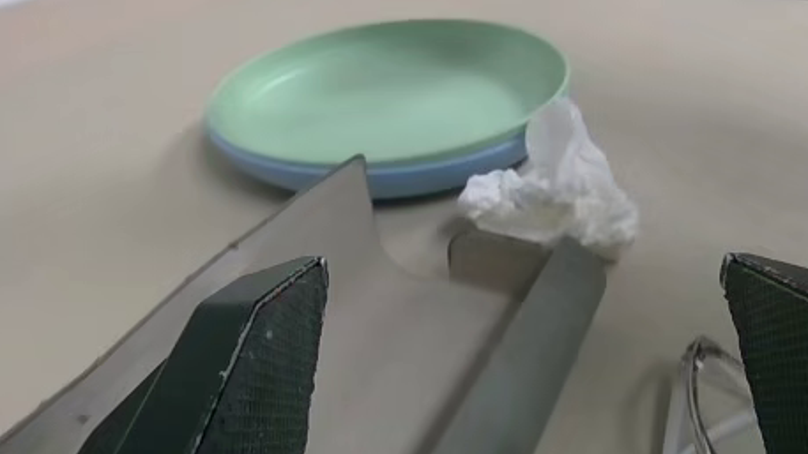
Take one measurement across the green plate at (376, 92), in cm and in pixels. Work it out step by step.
Physical span ≈ 19.8 cm
Edges: (211, 101), (566, 83)
Span in the image = √((566 - 211)² + (101 - 83)²) = 355 px
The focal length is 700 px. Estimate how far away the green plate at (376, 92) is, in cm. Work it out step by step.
Distance from the camera = focal length × physical span / span in the image = 700 × 19.8 / 355 = 39.0 cm
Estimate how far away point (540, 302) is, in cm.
23.0
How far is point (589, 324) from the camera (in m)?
0.244
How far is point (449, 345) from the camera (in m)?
0.246
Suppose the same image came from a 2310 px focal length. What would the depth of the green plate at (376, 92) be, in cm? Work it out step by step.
Distance from the camera = focal length × physical span / span in the image = 2310 × 19.8 / 355 = 128.8 cm
